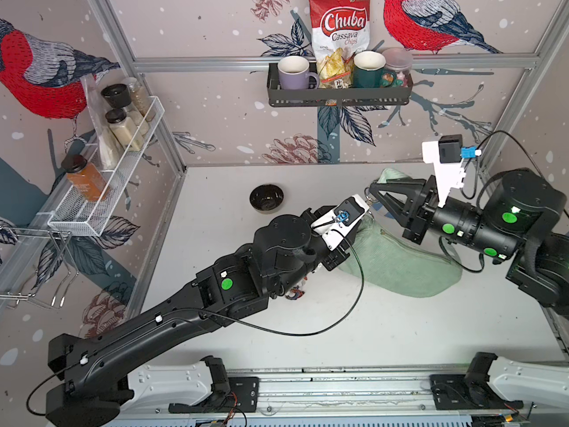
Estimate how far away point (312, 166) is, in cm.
128.0
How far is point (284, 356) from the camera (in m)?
0.805
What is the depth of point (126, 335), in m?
0.404
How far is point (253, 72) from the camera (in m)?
1.010
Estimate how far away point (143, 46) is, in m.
0.921
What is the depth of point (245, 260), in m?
0.472
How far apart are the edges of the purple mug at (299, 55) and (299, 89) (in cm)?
9.0
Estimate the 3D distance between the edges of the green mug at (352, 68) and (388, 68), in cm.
9.9
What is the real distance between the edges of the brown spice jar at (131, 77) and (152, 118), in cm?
12.0
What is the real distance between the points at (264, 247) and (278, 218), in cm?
5.0
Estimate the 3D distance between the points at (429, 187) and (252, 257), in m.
0.272
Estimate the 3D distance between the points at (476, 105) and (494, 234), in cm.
85.3
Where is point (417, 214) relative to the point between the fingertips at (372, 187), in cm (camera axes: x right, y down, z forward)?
5.8, 3.8, -4.1
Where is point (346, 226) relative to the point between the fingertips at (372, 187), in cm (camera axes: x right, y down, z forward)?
-4.4, 5.6, -4.1
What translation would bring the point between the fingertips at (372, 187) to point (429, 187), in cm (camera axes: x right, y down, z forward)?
7.5, 0.0, -4.2
